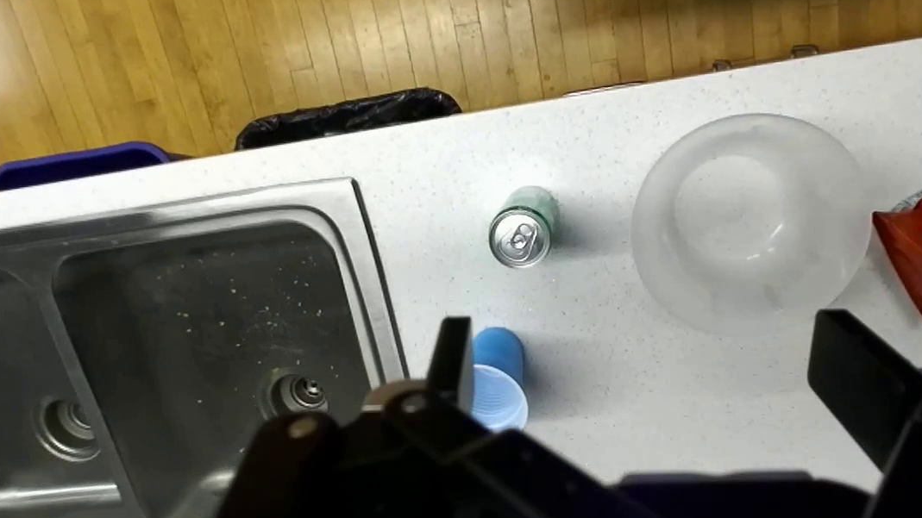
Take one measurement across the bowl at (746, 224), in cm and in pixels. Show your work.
True span: about 23.1 cm
Edges: (633, 256), (863, 188)
Span in the image = sqrt((863 - 633)^2 + (256 - 188)^2) = 240 px
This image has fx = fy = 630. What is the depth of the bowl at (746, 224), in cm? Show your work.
Distance = focal length * true span / span in the image = 630 * 23.1 / 240 = 60.6 cm
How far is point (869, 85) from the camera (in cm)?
57.4
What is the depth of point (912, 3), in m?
1.332
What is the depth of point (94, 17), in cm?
150.2
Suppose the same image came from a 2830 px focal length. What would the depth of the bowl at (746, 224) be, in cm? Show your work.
Distance = focal length * true span / span in the image = 2830 * 23.1 / 240 = 272.4 cm
